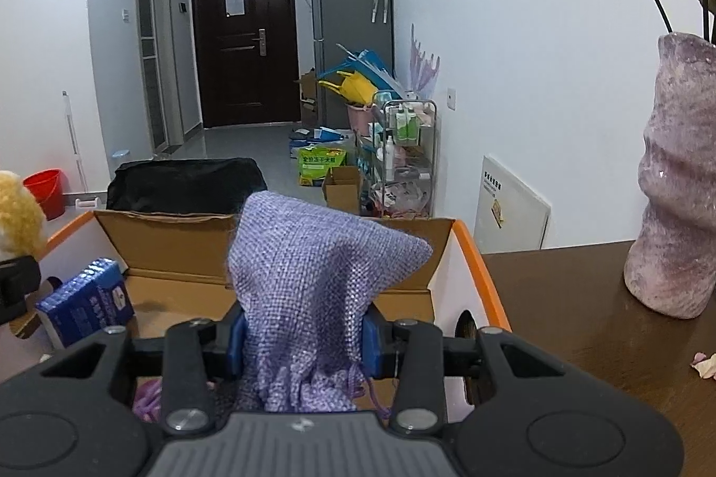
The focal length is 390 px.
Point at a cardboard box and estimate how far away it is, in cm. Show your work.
Pixel: (342, 183)
Edges: (322, 188), (360, 190)
Apparent span = √((360 - 322)² + (190 - 188)²) = 38 px
Real span ≈ 18.7 cm
Depth = focal length × real span / apparent span = 390 × 18.7 / 38 = 191.9 cm
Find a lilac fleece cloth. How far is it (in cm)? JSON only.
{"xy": [307, 266], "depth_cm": 11.7}
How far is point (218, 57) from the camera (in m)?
4.196
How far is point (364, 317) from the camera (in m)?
0.115
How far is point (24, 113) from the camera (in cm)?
223.4
